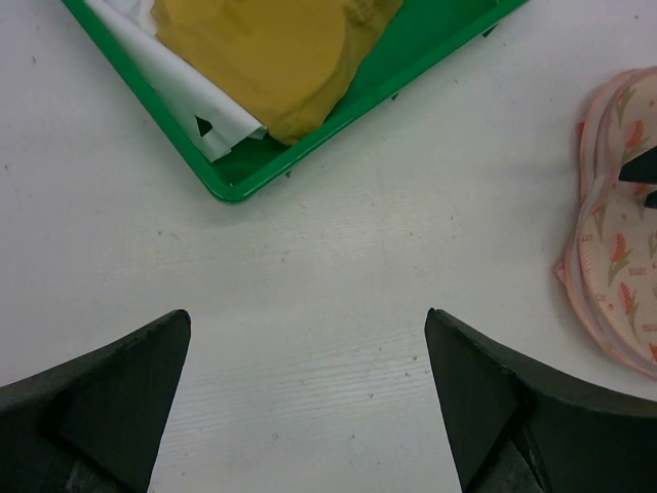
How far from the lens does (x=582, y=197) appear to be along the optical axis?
1.318ft

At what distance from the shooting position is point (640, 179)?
0.930 ft

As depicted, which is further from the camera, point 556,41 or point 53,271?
point 556,41

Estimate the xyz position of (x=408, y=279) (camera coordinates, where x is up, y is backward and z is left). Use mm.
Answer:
(-27, -360, -65)

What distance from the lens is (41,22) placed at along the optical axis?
1.059 ft

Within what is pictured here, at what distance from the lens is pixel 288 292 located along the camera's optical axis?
33.9cm

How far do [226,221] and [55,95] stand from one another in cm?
16.9

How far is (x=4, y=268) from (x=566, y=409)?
371mm

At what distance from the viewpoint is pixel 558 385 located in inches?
3.09

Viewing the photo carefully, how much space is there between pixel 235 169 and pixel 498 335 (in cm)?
28.0

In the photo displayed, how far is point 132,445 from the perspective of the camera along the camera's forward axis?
0.102 metres

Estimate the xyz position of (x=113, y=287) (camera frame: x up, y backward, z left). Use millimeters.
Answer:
(-29, -312, 174)

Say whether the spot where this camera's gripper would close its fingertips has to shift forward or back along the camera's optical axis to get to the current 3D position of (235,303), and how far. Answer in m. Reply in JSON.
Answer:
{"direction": "forward", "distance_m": 0.181}

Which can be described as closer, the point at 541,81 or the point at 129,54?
the point at 129,54

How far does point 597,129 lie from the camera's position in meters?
0.390

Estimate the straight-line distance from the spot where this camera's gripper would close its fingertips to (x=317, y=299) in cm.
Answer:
19.5

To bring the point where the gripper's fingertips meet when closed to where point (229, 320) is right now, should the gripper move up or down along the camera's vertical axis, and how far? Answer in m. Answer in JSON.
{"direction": "down", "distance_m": 0.034}

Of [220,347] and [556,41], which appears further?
[556,41]

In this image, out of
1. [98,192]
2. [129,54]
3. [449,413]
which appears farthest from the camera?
[98,192]

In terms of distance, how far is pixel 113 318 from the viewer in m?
0.310

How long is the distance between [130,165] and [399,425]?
31.4 cm

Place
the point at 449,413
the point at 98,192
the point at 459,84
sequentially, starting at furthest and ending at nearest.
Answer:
the point at 459,84
the point at 98,192
the point at 449,413

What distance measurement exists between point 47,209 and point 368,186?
261 millimetres

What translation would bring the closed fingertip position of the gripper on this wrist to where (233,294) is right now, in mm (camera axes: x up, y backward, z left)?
(-12, -181, 76)

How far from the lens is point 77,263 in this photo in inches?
12.16

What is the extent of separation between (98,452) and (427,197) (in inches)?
13.02

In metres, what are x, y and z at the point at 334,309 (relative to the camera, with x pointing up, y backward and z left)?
(-0.051, -0.345, 0.001)
